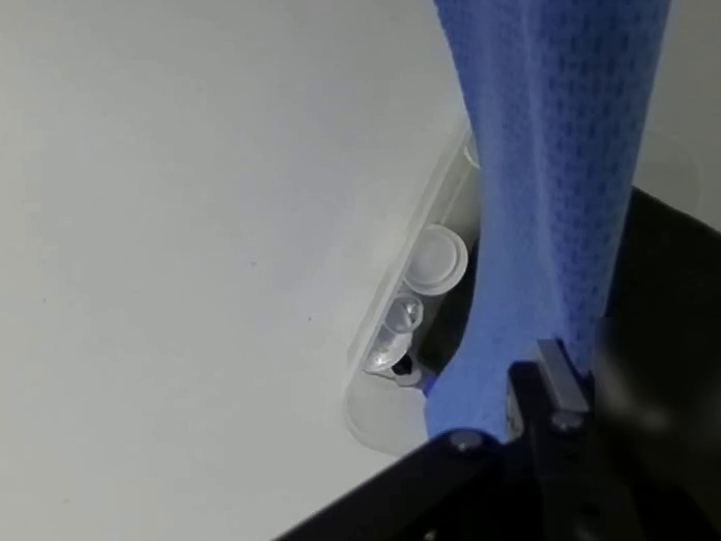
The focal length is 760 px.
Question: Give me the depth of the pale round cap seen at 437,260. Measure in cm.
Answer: 33.4 cm, roughly.

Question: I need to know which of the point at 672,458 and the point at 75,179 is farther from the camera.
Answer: The farther one is the point at 75,179.

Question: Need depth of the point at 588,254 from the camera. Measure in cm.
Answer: About 15.9 cm from the camera.

